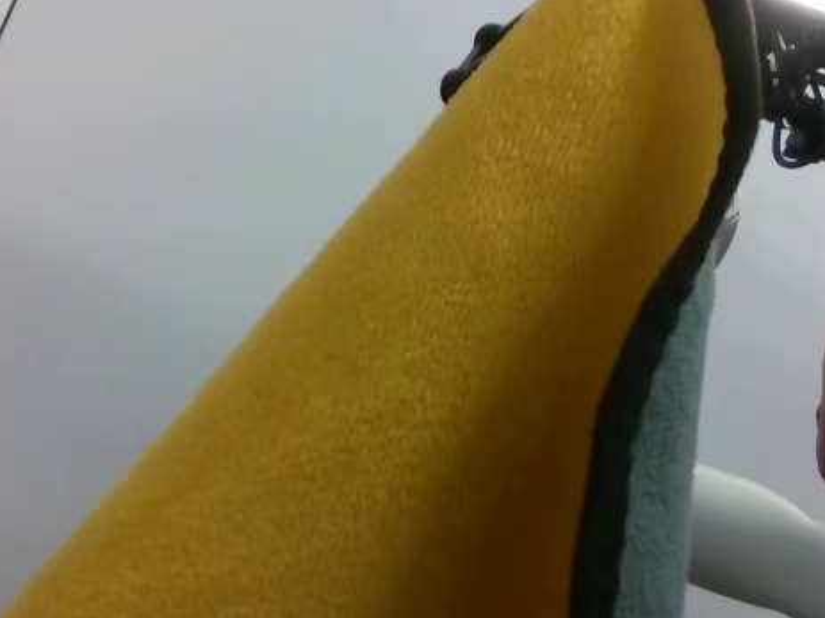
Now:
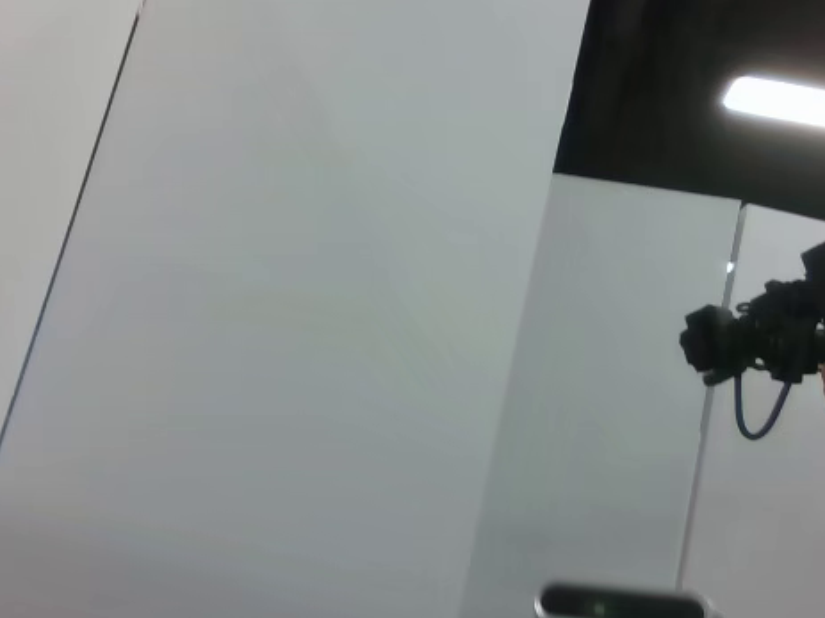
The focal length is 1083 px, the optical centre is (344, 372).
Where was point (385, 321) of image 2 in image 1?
[386, 61]
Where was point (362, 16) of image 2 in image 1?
out of view
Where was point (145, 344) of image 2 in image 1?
[122, 46]
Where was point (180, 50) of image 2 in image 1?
out of view
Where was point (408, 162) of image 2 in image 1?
out of view
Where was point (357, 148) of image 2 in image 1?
out of view
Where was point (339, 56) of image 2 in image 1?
out of view
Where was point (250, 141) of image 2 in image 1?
out of view
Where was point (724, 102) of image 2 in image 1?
out of view
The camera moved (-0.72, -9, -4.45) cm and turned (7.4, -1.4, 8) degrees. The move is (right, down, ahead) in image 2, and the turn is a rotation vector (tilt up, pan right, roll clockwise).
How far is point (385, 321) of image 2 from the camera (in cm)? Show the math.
In image 1: (386, 61)
Lens distortion: small
With the camera's turn undone = (386, 61) rotated by (-7.4, 1.4, -8) degrees = (378, 203)
Parallax in y = 203 − 321 = -118 px
Pixels from centre = 203 − 372 = -169 px
Depth = (focal length × move down − pixels from centre × move ahead) ÷ parallax = (1083 × (-9) − (-169) × (-4.45)) ÷ (-118) = (-9747 − 752.05) ÷ (-118) = -10499.05 ÷ (-118) = 89.0 cm
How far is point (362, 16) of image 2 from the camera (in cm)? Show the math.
In image 1: out of view, so can't triangulate
Depth ≈ 96.0 cm
